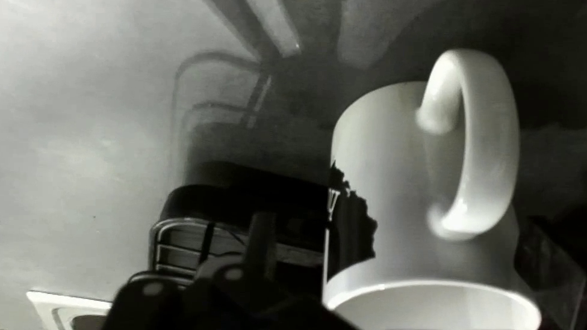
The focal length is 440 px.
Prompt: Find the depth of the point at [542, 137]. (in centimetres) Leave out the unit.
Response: 23.7

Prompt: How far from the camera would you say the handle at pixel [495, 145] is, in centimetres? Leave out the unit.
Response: 14.3

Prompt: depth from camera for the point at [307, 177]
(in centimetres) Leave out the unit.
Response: 28.5

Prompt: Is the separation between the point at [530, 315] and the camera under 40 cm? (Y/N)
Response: Y

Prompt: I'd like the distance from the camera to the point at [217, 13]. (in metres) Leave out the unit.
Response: 0.202

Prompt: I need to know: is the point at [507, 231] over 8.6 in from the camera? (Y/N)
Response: N

